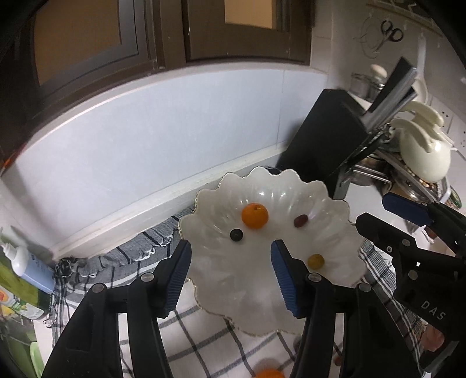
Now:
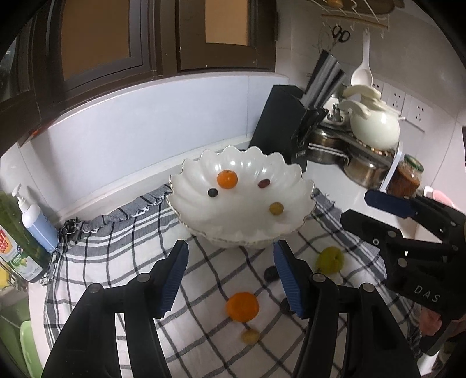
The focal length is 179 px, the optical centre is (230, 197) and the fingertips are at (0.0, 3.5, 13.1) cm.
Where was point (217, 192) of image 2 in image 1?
[242, 234]
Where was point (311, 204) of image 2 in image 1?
[361, 264]
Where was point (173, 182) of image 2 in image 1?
[185, 223]
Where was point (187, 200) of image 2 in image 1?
[203, 246]
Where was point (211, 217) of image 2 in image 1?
[233, 273]
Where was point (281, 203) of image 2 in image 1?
[322, 256]
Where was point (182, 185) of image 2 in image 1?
[197, 226]
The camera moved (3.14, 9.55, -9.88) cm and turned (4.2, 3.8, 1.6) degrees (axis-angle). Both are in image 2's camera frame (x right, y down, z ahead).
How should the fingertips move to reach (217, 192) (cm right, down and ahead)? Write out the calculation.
Same point in image 1: (242, 234)
Lens distortion: small
Without the rotation = (242, 234) rotated by (-4.2, -3.8, -1.6) degrees = (231, 248)
Disparity in y = 248 − 192 = 56 px
Pixels from centre = 248 − 197 = 51 px
Depth = (focal length × move down − pixels from centre × move ahead) / disparity = (179 × 9.55 − 51 × (-9.88)) / 56 = (1709.45 − (-503.88)) / 56 = 2213.33 / 56 = 39.5 cm
Right of the camera ≈ -3.0 cm
Down from the camera ≈ -1.2 cm
From the fingertips = (right, down, depth) − fingertips = (-3.0, -1.2, 39.5) − (0.0, 3.5, 13.1) = (-3.0, -4.7, 26.4) cm
Between the fingers? no
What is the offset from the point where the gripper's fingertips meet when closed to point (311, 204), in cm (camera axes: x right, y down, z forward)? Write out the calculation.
Same point in image 1: (361, 264)
Lens distortion: too large to triangulate
Estimated depth ≈ 29.5 cm
Right of the camera ≈ 14.3 cm
Down from the camera ≈ 1.2 cm
From the fingertips = (right, down, depth) − fingertips = (14.3, 1.2, 29.5) − (0.0, 3.5, 13.1) = (14.3, -2.3, 16.4) cm
Between the fingers? no
